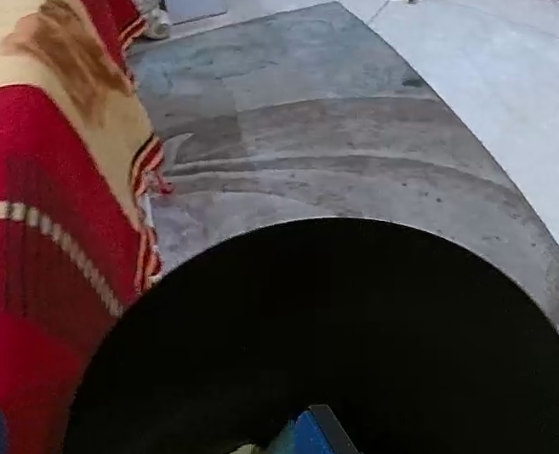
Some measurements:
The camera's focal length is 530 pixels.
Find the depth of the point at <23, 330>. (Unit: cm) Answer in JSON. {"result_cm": 20.4}
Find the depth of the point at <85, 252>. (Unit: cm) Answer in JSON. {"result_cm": 29.7}
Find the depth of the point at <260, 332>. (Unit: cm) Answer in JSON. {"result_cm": 26.0}
